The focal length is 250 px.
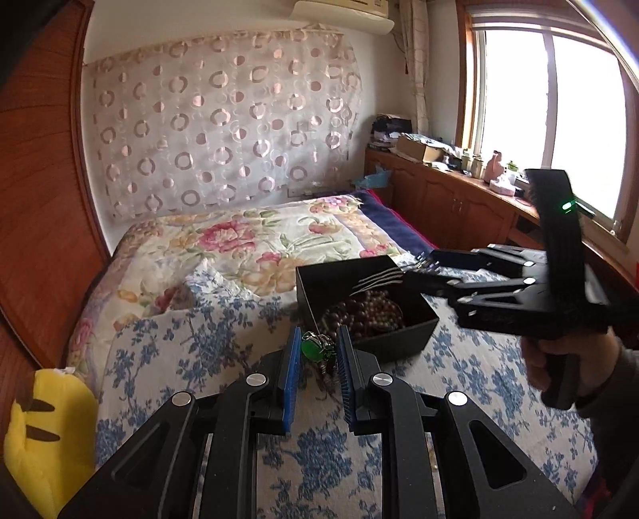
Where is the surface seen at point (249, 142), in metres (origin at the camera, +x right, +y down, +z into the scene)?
(-0.559, -1.036, 1.717)

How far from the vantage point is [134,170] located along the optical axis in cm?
142.4

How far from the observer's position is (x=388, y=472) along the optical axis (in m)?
0.044

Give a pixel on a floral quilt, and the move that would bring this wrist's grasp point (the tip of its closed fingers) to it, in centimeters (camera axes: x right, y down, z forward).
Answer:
[255,239], offset (-27.9, -17.8, 92.2)

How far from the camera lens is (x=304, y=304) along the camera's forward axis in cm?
26.6

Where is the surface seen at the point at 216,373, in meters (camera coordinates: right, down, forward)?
(-0.111, 0.111, 0.234)

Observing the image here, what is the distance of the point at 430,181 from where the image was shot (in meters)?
1.516

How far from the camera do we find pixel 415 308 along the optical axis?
273 millimetres

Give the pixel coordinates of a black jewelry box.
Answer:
(411, 325)

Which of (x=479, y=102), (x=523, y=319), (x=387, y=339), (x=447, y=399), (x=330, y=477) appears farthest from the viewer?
(x=479, y=102)

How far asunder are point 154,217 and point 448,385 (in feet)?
7.268

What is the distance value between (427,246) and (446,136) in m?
1.338

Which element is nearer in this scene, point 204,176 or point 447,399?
point 447,399

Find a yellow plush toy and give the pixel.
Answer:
(43,435)

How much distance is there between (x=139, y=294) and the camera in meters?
0.675

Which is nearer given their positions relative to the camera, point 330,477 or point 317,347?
point 317,347

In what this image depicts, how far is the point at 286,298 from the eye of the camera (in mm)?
336

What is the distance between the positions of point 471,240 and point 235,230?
1.367 m

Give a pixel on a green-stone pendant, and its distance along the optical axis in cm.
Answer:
(314, 348), 12.1 cm

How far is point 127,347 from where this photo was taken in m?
0.242

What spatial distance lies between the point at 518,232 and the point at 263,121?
75.83 inches

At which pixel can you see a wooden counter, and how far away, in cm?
(459, 199), 132.8 cm
